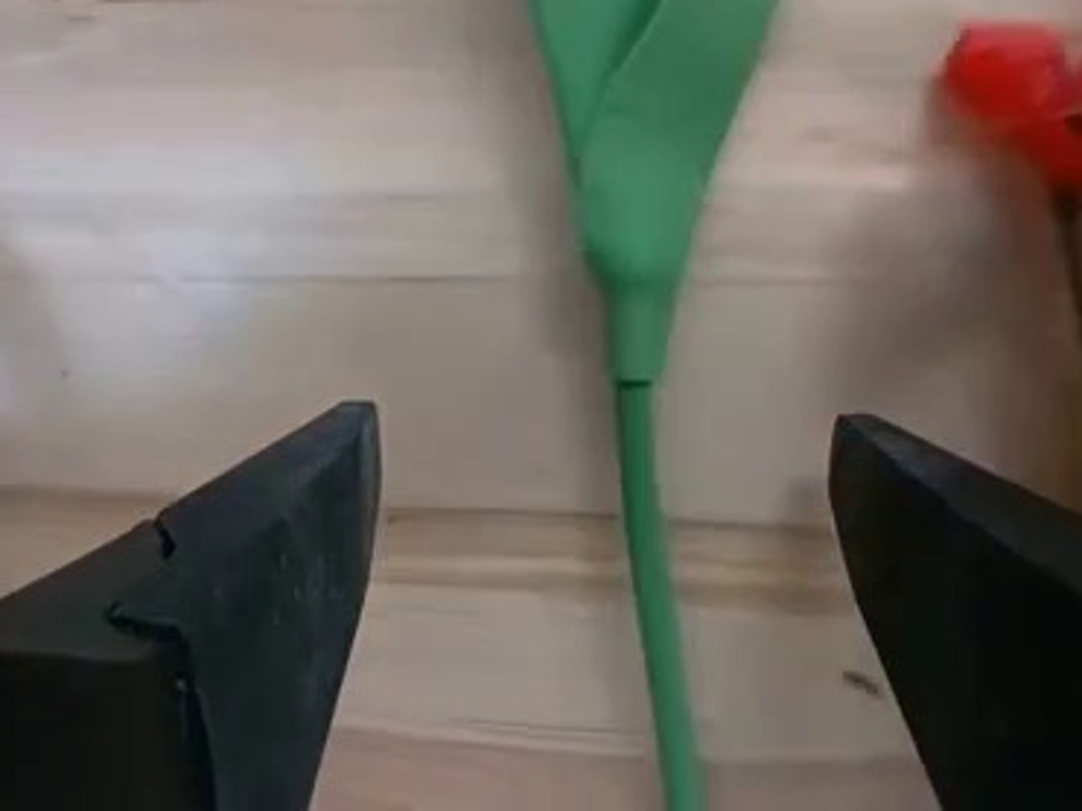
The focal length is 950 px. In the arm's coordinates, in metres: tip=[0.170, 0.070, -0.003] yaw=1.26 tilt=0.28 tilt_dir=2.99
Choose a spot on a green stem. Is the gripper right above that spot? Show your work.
Green stem: pixel (643, 526)
Spot straight below the gripper: (620, 454)
Offset right in the picture ≈ 0.003 m
Offset up in the picture ≈ -0.009 m
Picture right, in the arm's axes = (cos(yaw), sin(yaw)) = (cos(1.26), sin(1.26)) = (0.306, 0.952)
Picture up, in the arm's axes = (-sin(yaw), cos(yaw)) = (-0.952, 0.306)
Move = offset right × picture right + offset up × picture up = 0.003 × (0.306, 0.952) + (-0.009) × (-0.952, 0.306) = (0.009, 0.000) m
Goal = tip + move = (0.170, 0.070) + (0.009, 0.000) = (0.179, 0.070) m
Length of the move = √(0.009² + 0.000²) = 0.009 m
Lined up (within 0.02 m)? 0.009 < 0.02, so yes
